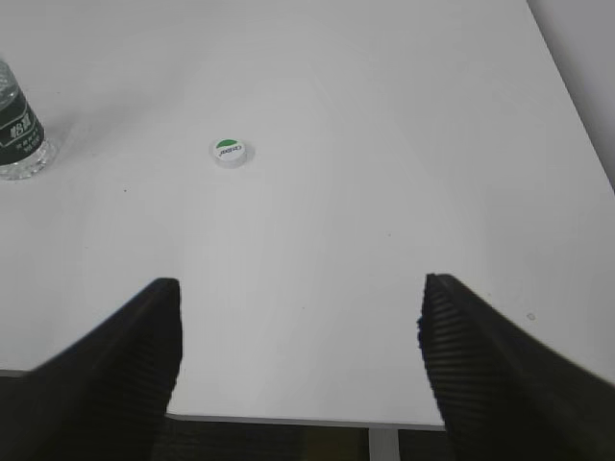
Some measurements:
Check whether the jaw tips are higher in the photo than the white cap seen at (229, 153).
No.
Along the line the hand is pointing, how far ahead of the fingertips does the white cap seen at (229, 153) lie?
About 33.5 centimeters, forward only.
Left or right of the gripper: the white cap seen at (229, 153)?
Looks like left.
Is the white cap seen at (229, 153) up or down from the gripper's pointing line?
It's down in the gripper's frame.
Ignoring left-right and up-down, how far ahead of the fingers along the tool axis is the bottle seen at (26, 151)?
Close to 31.1 centimeters.
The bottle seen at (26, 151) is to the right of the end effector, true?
no
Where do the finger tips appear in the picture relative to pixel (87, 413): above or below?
In the picture, the finger tips are above pixel (87, 413).
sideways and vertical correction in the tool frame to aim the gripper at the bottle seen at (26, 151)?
It's 24.0 centimeters left and 5.0 centimeters down in the gripper's frame.
